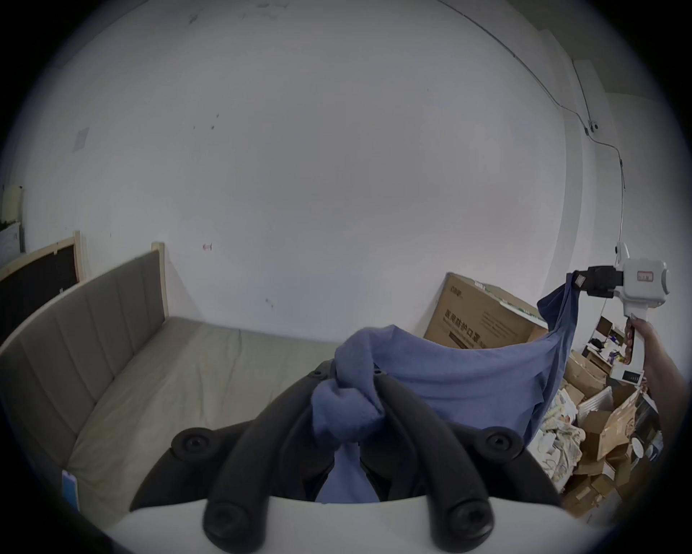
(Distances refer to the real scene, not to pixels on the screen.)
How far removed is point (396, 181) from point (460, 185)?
1.271 ft

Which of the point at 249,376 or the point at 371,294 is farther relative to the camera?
the point at 371,294

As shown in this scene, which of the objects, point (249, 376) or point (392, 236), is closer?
point (249, 376)

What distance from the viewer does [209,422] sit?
0.43 m

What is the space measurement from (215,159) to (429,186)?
101.1 centimetres

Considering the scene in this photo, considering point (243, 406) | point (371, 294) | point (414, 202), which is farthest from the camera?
point (371, 294)

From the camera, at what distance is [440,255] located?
3.415ft

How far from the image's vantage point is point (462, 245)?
1045mm

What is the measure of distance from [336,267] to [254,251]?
38.6 cm

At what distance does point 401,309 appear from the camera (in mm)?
1108

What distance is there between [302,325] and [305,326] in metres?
0.02

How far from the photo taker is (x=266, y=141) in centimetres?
70.7

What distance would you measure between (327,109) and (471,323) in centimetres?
120.2

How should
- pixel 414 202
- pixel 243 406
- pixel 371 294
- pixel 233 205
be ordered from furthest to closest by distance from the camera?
pixel 371 294 > pixel 414 202 > pixel 233 205 > pixel 243 406

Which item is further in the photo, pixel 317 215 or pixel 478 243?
pixel 478 243

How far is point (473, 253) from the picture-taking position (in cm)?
107.7

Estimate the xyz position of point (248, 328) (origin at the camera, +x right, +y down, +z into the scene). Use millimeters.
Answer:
(-501, 260, 961)

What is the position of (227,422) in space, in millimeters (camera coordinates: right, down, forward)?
(-366, 448, 460)

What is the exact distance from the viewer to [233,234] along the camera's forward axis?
811mm

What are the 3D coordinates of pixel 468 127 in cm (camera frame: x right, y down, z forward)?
(68.9, -84.9, 81.1)

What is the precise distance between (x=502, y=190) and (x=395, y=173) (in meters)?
0.77

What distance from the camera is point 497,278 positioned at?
3.898 feet

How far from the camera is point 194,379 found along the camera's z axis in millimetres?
554
